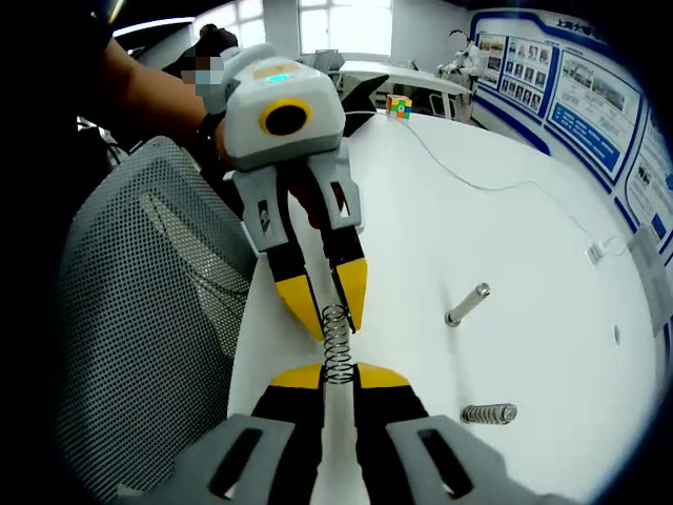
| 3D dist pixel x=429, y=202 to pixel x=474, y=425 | 26.7 centimeters |
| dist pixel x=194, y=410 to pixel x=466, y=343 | 25.6 centimeters |
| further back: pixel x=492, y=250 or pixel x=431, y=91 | pixel x=431, y=91 |
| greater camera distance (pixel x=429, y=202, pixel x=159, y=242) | pixel x=429, y=202 |
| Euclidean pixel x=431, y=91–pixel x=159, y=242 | 246.3 centimeters |
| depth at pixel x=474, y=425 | 12.2 centimeters |
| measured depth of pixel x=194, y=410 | 13.2 centimeters |
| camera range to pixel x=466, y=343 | 16.8 centimeters |
